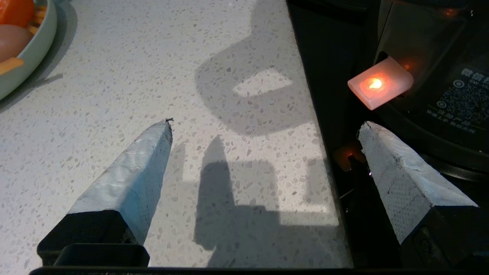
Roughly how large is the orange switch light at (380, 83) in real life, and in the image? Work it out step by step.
Physical span ≈ 1.7 cm
Opposite edges: (371, 66), (390, 99)
Span in pixels = √((390 - 371)² + (99 - 66)²) = 38 px
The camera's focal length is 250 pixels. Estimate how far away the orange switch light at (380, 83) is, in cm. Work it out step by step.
Distance = focal length × physical span / span in pixels = 250 × 1.7 / 38 = 11.2 cm
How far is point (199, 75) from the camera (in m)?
0.206
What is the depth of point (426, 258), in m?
0.074
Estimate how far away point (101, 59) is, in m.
0.247
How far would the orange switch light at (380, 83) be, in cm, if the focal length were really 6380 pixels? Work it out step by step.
Distance = focal length × physical span / span in pixels = 6380 × 1.7 / 38 = 285.4 cm
